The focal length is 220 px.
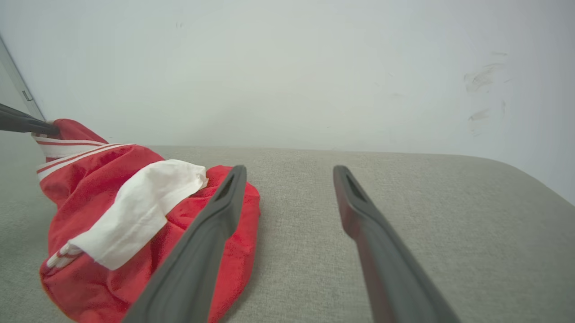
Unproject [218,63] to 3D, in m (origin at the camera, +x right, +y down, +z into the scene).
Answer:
(-0.179, -0.253, 0.582)

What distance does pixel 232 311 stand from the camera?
0.584ft

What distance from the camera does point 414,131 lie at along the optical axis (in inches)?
22.84

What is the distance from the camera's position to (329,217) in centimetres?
26.1

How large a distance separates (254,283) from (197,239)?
0.15 metres

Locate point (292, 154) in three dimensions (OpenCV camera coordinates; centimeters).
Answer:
(1.2, -0.7, 42.0)

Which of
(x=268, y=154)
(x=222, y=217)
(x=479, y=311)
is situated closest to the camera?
(x=222, y=217)

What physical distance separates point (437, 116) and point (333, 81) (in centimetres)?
28.3

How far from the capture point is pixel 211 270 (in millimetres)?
70

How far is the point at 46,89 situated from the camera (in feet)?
2.34

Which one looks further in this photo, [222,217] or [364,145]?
[364,145]

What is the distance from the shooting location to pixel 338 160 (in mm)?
392

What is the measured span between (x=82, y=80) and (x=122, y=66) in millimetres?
175

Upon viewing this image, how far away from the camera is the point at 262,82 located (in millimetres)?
587

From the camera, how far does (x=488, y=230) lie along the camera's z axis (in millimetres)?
238

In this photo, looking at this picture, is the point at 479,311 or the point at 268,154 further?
the point at 268,154

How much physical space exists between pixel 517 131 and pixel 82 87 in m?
1.27

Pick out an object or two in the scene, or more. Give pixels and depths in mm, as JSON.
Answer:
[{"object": "garment", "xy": [90, 188], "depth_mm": 200}]
